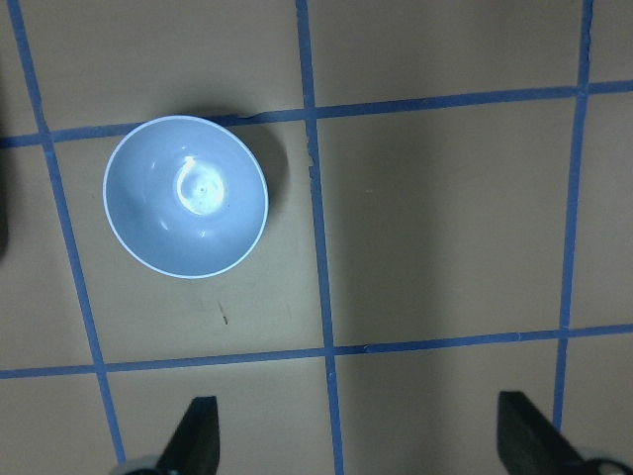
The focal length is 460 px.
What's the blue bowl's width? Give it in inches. approximately 5.3 inches
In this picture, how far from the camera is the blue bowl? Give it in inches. approximately 16.8 inches
